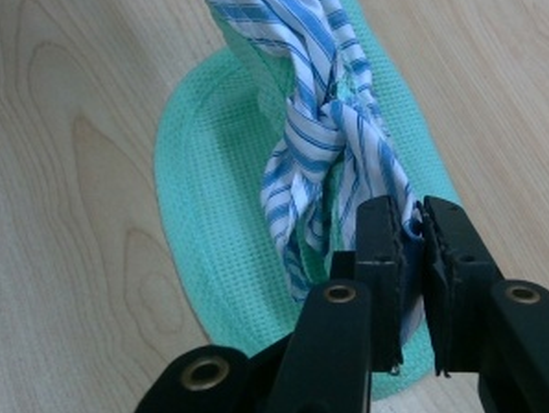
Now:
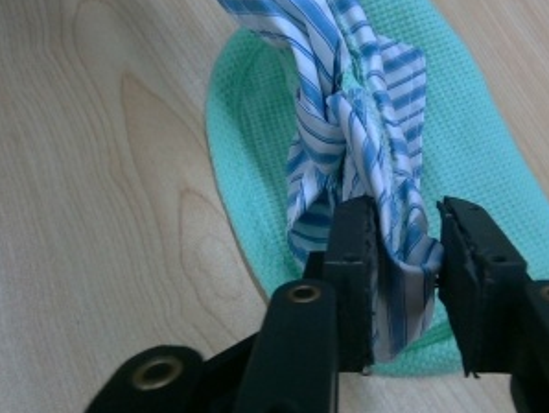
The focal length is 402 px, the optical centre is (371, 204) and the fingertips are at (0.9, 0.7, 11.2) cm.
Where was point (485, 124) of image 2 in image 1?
[427, 161]
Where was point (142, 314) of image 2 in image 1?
[85, 349]
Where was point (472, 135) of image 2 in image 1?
[415, 171]
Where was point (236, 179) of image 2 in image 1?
[180, 218]
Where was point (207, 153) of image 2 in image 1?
[154, 194]
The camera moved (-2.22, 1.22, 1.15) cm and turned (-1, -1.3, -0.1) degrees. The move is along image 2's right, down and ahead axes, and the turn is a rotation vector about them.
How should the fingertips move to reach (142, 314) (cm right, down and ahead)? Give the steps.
In image 1: (85, 349)
Lens distortion: small
Without the rotation = (85, 349) rotated by (1, 1.3, 0.1) degrees = (100, 338)
Shift in x = 100 - 142 = -42 px
Pixels from centre = 100 - 371 = -271 px
Depth = (focal length * move right - pixels from centre * move ahead) / shift = (402 * (-2.22) - (-271) * 1.15) / (-42) = (-892.44 - (-311.65)) / (-42) = -580.79 / (-42) = 13.8 cm
Right of the camera = (x - centre x) * depth / focal length = (142 - 371) * 13.8 / 402 = -7.9 cm
Down from the camera = (y - centre y) * depth / focal length = (314 - 204) * 13.8 / 402 = 3.8 cm
Offset = (right, down, depth) - fingertips = (-7.9, 3.8, 13.8) - (0.9, 0.7, 11.2) = (-8.8, 3.1, 2.6) cm
If I closed now, would that point be between the fingertips? no
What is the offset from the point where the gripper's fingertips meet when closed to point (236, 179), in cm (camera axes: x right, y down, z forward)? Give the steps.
In image 1: (180, 218)
Lens distortion: small
Without the rotation = (180, 218) rotated by (1, 1.3, 0.1) degrees = (191, 211)
Shift in x = 191 - 236 = -45 px
Pixels from centre = 191 - 371 = -180 px
Depth = (focal length * move right - pixels from centre * move ahead) / shift = (402 * (-2.22) - (-180) * 1.15) / (-45) = (-892.44 - (-207)) / (-45) = -685.44 / (-45) = 15.2 cm
Right of the camera = (x - centre x) * depth / focal length = (236 - 371) * 15.2 / 402 = -5.1 cm
Down from the camera = (y - centre y) * depth / focal length = (179 - 204) * 15.2 / 402 = -0.9 cm
Offset = (right, down, depth) - fingertips = (-5.1, -0.9, 15.2) - (0.9, 0.7, 11.2) = (-6.0, -1.6, 4.0) cm
If I closed now, would that point be between the fingertips? no
